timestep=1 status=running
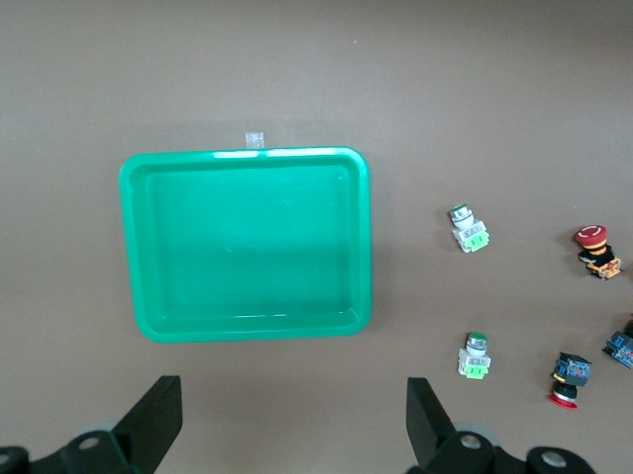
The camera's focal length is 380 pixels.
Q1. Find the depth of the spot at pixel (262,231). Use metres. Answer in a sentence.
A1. The distance between the lens and the spot at pixel (262,231) is 0.550 meters.

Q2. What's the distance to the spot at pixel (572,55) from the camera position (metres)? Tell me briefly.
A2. The depth of the spot at pixel (572,55) is 0.520 meters.

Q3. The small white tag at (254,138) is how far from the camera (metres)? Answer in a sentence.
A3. The estimated depth of the small white tag at (254,138) from the camera is 0.528 meters.

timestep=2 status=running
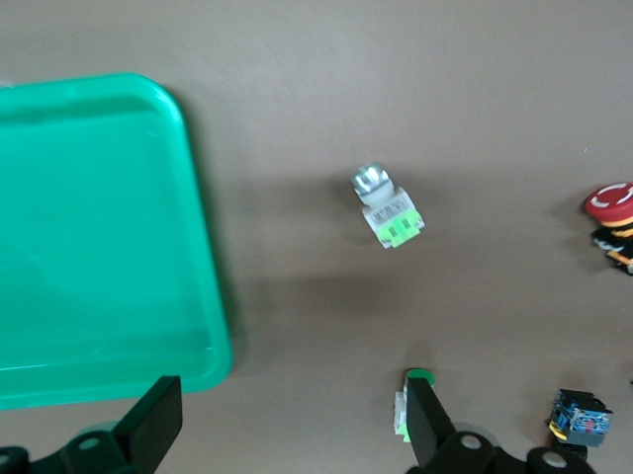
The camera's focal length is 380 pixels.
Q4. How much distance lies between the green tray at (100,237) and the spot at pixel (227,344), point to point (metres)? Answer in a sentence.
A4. distance from the green tray at (100,237) to the spot at pixel (227,344) is roughly 0.144 meters

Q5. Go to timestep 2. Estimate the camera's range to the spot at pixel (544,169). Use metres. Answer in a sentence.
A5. Relative to the camera, the spot at pixel (544,169) sits at a depth of 0.307 meters.

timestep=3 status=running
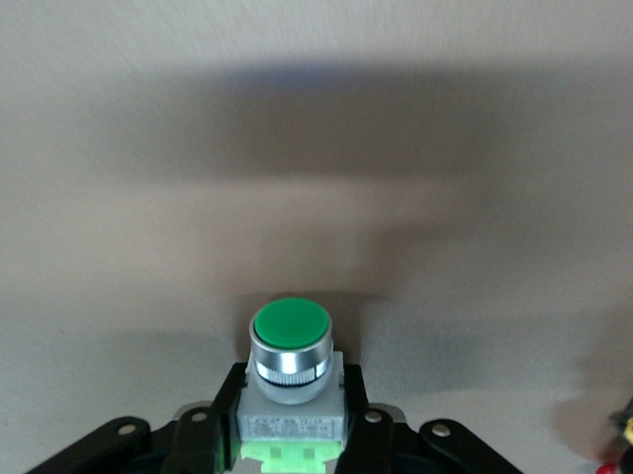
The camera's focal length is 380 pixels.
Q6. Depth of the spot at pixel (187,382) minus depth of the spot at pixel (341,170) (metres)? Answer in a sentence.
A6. The spot at pixel (187,382) sits deeper in the scene than the spot at pixel (341,170), by 0.045 meters.

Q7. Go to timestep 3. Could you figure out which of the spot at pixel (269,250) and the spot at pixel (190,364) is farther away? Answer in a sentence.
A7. Of the spot at pixel (269,250) and the spot at pixel (190,364), the one farther from the camera is the spot at pixel (190,364).

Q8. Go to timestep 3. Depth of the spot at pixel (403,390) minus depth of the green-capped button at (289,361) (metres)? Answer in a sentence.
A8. With the green-capped button at (289,361) set to zero depth, the spot at pixel (403,390) sits at 0.048 meters.

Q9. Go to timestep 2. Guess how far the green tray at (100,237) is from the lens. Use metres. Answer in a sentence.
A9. The distance from the camera to the green tray at (100,237) is 0.329 meters.

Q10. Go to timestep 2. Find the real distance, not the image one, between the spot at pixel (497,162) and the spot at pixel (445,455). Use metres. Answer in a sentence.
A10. A straight line from the spot at pixel (497,162) to the spot at pixel (445,455) would be 0.263 meters long.

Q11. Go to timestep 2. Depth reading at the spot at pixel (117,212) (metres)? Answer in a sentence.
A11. The estimated depth of the spot at pixel (117,212) from the camera is 0.322 meters.

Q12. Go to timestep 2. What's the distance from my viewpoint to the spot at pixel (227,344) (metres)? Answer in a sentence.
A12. Relative to the camera, the spot at pixel (227,344) sits at a depth of 0.324 meters.

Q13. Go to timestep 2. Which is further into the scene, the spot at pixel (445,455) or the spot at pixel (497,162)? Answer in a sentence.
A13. As for the spot at pixel (445,455) and the spot at pixel (497,162), the farther away is the spot at pixel (497,162).

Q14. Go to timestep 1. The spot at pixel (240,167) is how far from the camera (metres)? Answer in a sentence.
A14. The estimated depth of the spot at pixel (240,167) from the camera is 0.529 meters.

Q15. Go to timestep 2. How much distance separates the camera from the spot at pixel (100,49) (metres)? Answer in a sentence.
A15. Along the camera's viewing axis, the spot at pixel (100,49) is 0.285 meters out.

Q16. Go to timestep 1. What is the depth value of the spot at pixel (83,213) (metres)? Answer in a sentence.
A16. The camera sees the spot at pixel (83,213) at a depth of 0.539 meters.

